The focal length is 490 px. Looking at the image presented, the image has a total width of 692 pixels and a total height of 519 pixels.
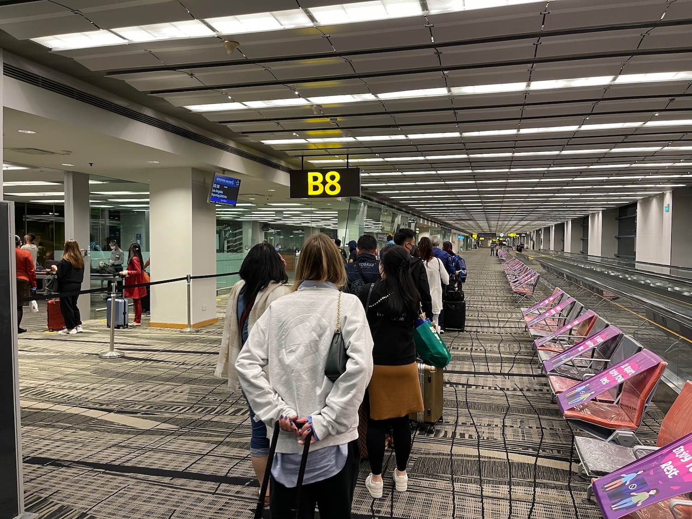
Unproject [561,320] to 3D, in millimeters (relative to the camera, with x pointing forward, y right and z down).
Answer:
(7539, 3332, 943)

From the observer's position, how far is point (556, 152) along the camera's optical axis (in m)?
12.0

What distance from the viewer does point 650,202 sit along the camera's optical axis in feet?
74.2

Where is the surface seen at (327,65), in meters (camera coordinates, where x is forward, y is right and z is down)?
(5.91, -0.23, -2.36)

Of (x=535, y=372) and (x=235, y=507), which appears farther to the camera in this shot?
(x=535, y=372)

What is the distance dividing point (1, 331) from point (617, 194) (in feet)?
77.9

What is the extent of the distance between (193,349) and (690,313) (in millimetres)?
6979

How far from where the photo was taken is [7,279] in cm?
294

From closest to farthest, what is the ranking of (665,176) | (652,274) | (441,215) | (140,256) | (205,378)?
(205,378) < (140,256) < (652,274) < (665,176) < (441,215)

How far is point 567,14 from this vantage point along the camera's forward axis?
459 centimetres

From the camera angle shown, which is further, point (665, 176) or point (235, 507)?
point (665, 176)

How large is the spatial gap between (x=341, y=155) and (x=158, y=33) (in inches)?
294

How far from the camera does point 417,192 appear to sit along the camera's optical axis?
20688 millimetres

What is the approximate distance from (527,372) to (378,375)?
4.20 metres

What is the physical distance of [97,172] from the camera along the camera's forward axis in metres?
10.9

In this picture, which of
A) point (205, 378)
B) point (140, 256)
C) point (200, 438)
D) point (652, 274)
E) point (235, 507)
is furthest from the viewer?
point (652, 274)

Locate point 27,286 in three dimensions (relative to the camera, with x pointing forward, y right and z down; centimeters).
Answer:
(836, -546, 47)

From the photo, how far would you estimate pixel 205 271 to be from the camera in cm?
1112

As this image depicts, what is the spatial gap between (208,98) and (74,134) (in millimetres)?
2005

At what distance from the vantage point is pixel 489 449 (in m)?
4.09

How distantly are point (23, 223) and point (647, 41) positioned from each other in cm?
1942

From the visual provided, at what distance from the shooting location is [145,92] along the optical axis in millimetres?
7219
